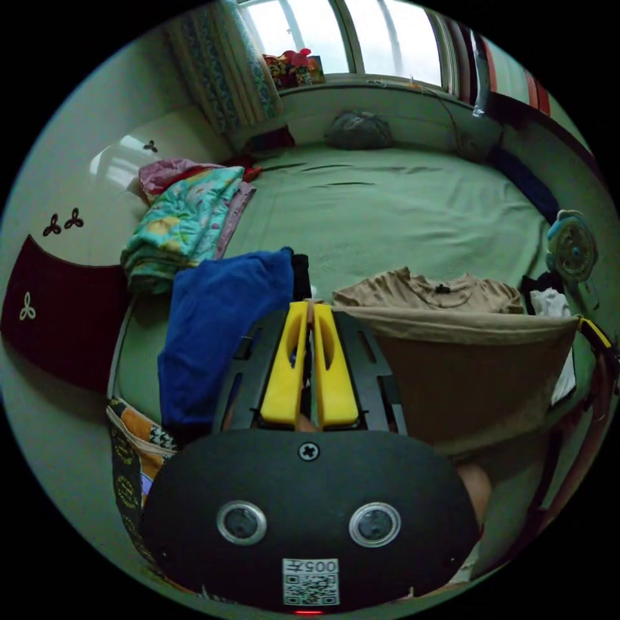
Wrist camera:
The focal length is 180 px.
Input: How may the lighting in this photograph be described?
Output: Dim indoors, with bright windows
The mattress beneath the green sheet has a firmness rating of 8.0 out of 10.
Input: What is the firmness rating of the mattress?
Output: The mattress has a firmness rating of 8.0 out of 10.
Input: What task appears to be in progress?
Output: Folding clothes
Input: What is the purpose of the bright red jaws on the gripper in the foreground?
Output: The gripper's jaws are yellow rather than red, and they appear to be intended for grasping items.
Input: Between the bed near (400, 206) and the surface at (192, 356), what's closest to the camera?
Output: the surface at (192, 356)
